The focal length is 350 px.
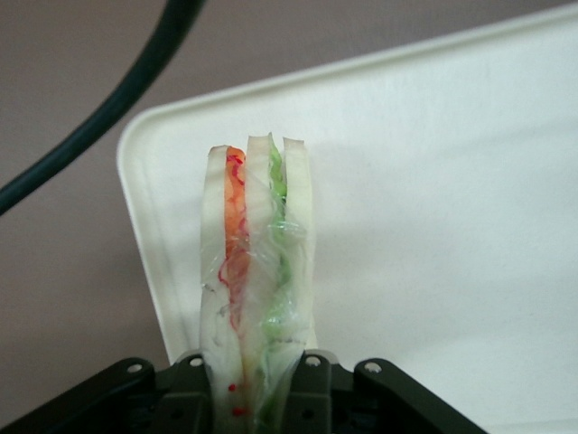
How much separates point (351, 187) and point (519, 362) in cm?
15.7

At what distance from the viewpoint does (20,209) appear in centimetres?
25.5

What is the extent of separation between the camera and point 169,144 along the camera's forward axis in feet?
0.751

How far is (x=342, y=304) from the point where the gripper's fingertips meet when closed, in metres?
0.083

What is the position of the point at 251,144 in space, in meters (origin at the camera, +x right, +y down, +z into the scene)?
(-0.018, -0.034, 0.155)

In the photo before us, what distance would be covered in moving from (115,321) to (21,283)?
79mm

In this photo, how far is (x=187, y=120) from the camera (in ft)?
0.743

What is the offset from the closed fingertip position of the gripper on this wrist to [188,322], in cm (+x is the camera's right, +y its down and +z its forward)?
(-6.0, 1.8, 8.2)

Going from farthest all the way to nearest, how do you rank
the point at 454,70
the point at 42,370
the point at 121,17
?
the point at 42,370, the point at 121,17, the point at 454,70

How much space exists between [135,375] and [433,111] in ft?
0.661

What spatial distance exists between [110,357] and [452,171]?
27.7 centimetres

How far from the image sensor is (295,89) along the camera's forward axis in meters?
0.216

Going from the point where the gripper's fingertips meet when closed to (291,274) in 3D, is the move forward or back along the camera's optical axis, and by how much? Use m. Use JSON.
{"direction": "back", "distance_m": 0.043}

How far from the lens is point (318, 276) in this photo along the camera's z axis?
231 mm

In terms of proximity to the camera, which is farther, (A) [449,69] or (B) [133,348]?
(B) [133,348]

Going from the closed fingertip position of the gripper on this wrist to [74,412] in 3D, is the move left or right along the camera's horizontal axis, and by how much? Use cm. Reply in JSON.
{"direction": "left", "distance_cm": 4.2}

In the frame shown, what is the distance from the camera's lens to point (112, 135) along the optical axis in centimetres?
23.8

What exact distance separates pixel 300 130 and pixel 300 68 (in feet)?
0.126

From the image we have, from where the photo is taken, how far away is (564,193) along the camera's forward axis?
20.7cm

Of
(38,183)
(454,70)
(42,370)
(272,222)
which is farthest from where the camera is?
(42,370)

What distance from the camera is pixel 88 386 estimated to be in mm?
95

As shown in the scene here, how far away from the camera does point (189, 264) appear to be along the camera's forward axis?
239mm

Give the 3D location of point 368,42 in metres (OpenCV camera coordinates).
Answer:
(0.047, -0.108, 0.210)

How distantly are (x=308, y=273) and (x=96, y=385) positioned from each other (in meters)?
0.072

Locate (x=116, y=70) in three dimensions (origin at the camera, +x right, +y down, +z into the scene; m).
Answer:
(-0.117, -0.100, 0.231)

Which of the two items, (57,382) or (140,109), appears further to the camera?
(57,382)

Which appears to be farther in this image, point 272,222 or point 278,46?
point 278,46
